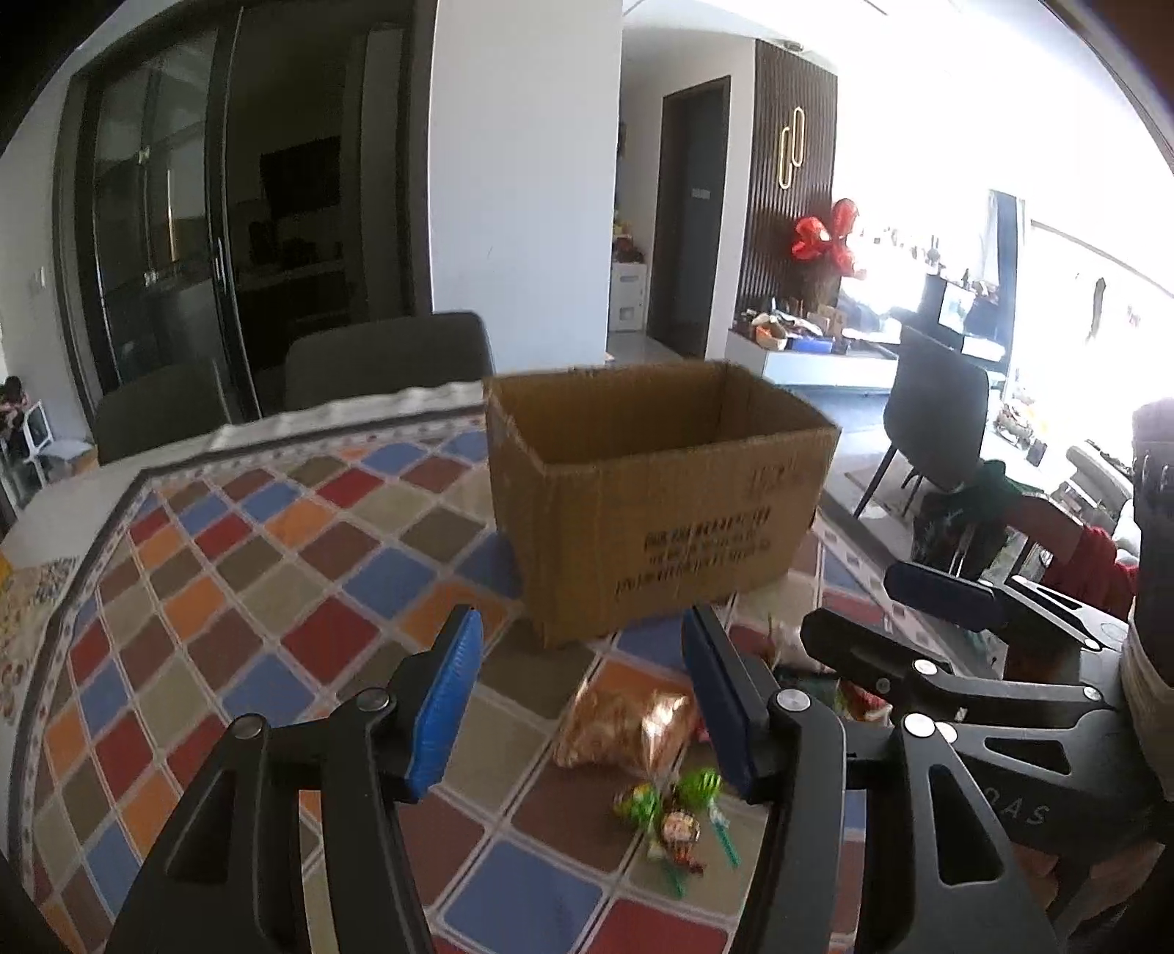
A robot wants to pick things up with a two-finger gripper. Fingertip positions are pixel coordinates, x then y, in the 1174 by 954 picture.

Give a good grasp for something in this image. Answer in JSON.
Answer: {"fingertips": [[606, 797], [726, 818]]}

